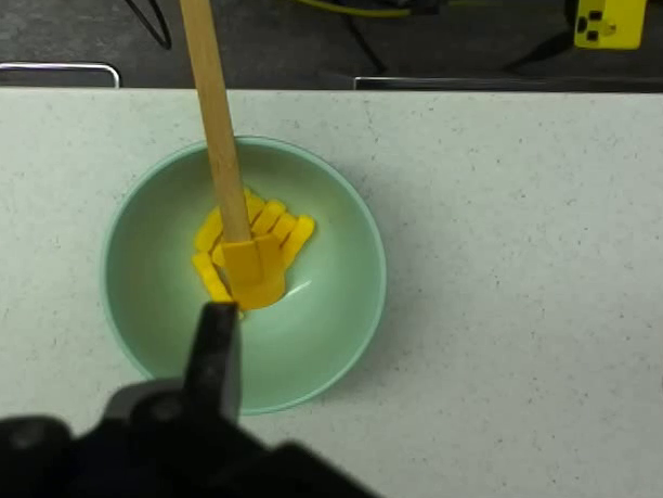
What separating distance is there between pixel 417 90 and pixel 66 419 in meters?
0.338

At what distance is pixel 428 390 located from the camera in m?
0.579

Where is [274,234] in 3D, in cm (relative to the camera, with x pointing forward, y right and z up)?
(51.0, -3.7, 0.9)

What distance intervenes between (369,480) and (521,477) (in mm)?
112

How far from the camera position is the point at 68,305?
545 millimetres

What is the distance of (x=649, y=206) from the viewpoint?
21.79 inches

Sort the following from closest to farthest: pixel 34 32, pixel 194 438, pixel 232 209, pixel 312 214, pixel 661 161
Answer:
pixel 194 438
pixel 232 209
pixel 312 214
pixel 661 161
pixel 34 32

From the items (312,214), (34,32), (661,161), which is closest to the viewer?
(312,214)

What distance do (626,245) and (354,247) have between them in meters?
0.203

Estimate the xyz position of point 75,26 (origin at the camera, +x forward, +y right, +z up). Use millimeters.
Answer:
(1321, -435, 378)

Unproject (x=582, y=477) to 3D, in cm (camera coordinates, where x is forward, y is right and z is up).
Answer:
(60.3, 18.5, -16.9)

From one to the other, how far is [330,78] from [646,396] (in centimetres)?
89.2

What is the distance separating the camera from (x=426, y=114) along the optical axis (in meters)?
0.528

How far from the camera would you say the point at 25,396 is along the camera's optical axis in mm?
562

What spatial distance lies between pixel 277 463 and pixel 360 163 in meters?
0.446

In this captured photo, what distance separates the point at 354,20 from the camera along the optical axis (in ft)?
4.353

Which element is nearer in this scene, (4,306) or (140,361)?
(140,361)

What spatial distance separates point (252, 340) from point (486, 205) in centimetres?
18.4

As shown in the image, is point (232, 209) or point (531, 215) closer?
point (232, 209)

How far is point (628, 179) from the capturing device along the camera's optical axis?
0.548 metres

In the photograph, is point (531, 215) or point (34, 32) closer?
point (531, 215)

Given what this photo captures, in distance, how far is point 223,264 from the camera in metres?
0.521

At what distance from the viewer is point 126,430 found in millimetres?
112
